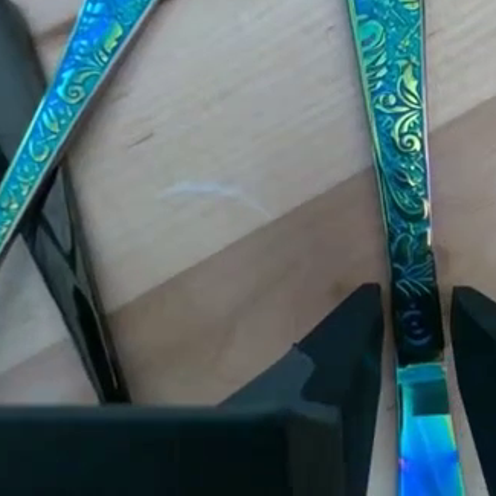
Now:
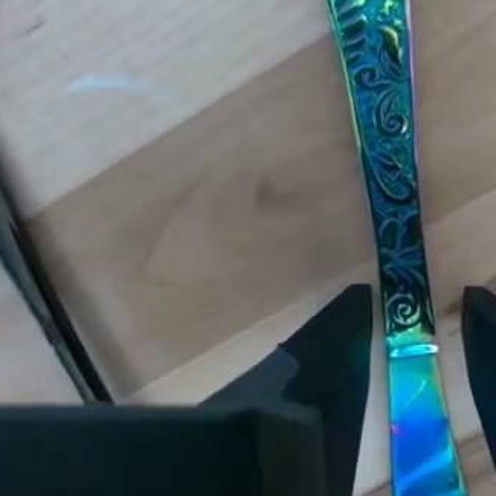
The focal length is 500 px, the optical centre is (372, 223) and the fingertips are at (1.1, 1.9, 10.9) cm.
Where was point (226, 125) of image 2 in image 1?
[304, 229]
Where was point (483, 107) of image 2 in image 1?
out of view
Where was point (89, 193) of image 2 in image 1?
[170, 290]
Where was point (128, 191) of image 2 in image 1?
[209, 288]
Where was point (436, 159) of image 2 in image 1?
[493, 264]
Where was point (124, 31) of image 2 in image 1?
[220, 145]
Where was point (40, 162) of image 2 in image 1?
[130, 260]
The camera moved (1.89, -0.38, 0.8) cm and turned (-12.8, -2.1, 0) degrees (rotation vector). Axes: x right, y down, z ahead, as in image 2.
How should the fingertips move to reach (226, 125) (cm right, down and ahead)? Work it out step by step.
In image 1: (304, 229)
Lens distortion: small
Corrected for the turn = (304, 229) rotated by (12.8, 2.1, 0) degrees = (321, 116)
Shift in x = 321 − 226 = 95 px
Pixels from centre = 321 − 372 = -51 px
Depth = (focal length × move right − pixels from centre × move ahead) / shift = (500 × 1.89 − (-51) × 0.8) / 95 = (945 − (-40.8)) / 95 = 985.8 / 95 = 10.4 cm
Right of the camera = (x − centre x) × depth / focal length = (226 − 372) × 10.4 / 500 = -3.0 cm
Down from the camera = (y − centre y) × depth / focal length = (125 − 223) × 10.4 / 500 = -2.0 cm
From the fingertips = (right, down, depth) − fingertips = (-3.0, -2.0, 10.4) − (1.1, 1.9, 10.9) = (-4.1, -3.9, -0.5) cm
Would closing now pinch that exact spot? no
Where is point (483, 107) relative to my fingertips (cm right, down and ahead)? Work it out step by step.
In image 1: out of view, so can't triangulate
Depth by eye ≈ 10.3 cm
Right of the camera = (x − centre x) × depth / focal length = (483 − 372) × 10.3 / 500 = 2.3 cm
Down from the camera = (y − centre y) × depth / focal length = (107 − 223) × 10.3 / 500 = -2.4 cm
From the fingertips = (right, down, depth) − fingertips = (2.3, -2.4, 10.3) − (1.1, 1.9, 10.9) = (1.2, -4.3, -0.6) cm
Would closing now pinch that exact spot? no
